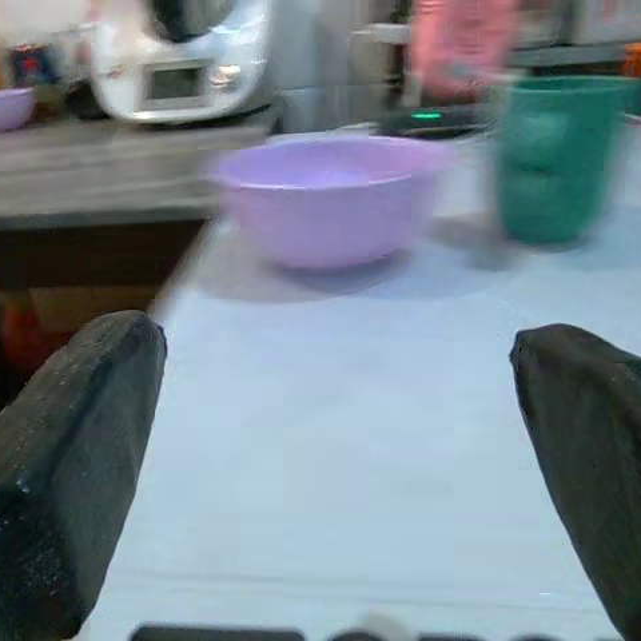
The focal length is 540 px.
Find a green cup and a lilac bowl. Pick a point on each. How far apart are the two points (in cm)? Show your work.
Green cup: at (560, 152), depth ~ 30.1 cm
Lilac bowl: at (326, 202), depth ~ 27.7 cm
Gap across the image ~ 13.6 cm
Depth gap = 30.1 - 27.7 = 2.4 cm
Distance = sqrt(gap across the image**2 + depth gap**2) = sqrt(13.6**2 + 2.4**2) = 13.8 cm
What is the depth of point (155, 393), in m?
0.097
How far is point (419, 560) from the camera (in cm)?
15.5
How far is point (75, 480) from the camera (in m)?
0.064
